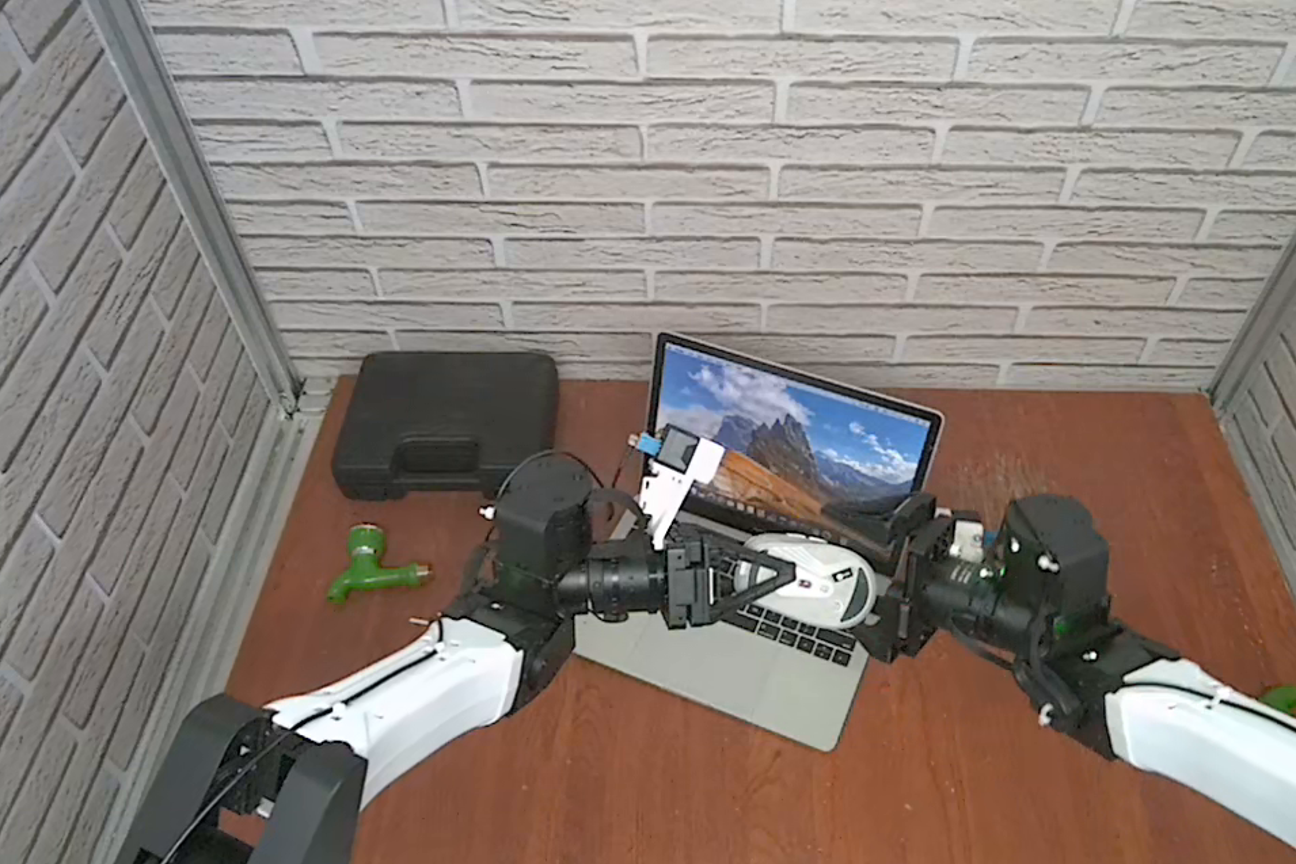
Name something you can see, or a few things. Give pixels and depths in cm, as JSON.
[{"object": "green plastic toy", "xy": [368, 568], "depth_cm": 104.3}]
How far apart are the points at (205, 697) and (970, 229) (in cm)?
94.7
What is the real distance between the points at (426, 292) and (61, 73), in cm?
41.0
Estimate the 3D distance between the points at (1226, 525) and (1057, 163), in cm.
44.7
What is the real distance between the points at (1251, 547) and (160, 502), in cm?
116.3
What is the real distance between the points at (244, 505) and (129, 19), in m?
0.526
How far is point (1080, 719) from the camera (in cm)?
65.1
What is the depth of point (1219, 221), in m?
1.079
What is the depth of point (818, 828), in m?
0.886
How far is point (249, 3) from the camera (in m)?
0.900
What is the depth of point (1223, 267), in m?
1.129
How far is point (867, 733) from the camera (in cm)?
94.9
